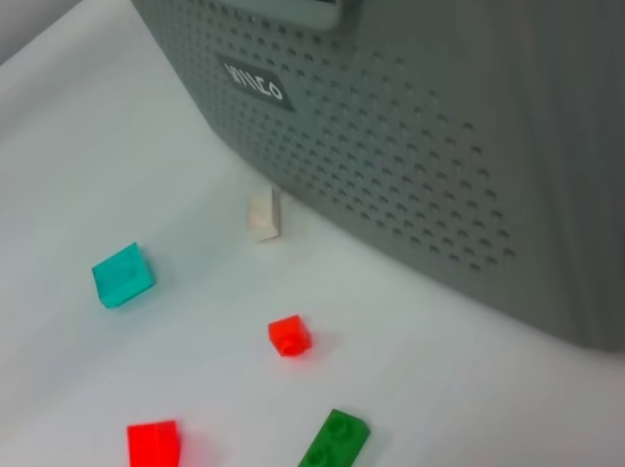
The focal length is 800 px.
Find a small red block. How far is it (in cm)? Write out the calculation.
Position in the image: (152, 442)
Opposite edges: (129, 461), (179, 457)
Size in the image = √((179 - 129)² + (461 - 457)²) = 50 px
Real size ≈ 2.3 cm
Distance from the camera = focal length · real size / size in the image = 800 · 2.3 / 50 = 36.8 cm
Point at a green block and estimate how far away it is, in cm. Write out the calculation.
Position in the image: (342, 435)
Opposite edges: (314, 439), (353, 462)
Size in the image = √((353 - 314)² + (462 - 439)²) = 45 px
Real size ≈ 1.8 cm
Distance from the camera = focal length · real size / size in the image = 800 · 1.8 / 45 = 32.0 cm
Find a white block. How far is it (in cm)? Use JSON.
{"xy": [263, 205], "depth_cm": 44.6}
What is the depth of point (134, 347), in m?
0.43
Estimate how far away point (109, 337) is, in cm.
44.8
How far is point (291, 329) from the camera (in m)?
0.37
